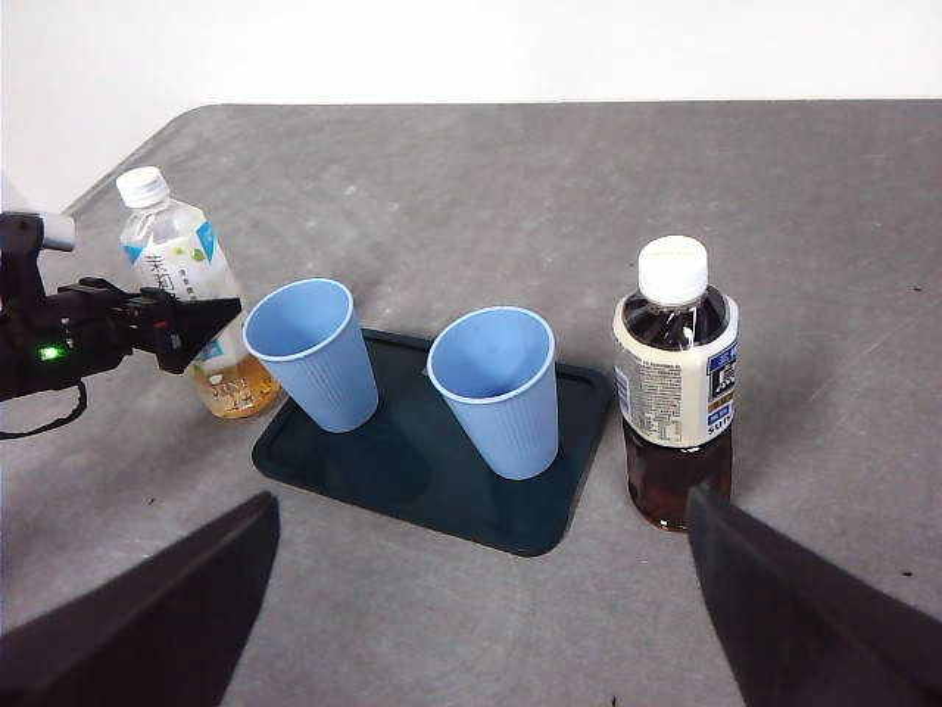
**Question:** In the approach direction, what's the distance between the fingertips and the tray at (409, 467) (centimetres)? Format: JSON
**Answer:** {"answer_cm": 32.9}

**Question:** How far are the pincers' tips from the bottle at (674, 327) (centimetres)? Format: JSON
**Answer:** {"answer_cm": 21.3}

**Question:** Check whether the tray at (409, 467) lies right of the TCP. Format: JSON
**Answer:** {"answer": false}

